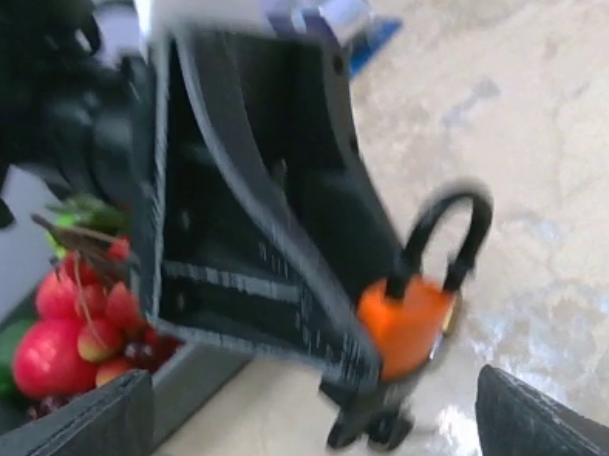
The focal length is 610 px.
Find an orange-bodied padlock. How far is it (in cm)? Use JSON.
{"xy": [407, 306], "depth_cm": 19.3}
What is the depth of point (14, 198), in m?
0.68
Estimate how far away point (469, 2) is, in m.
0.60
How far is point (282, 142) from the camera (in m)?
0.24
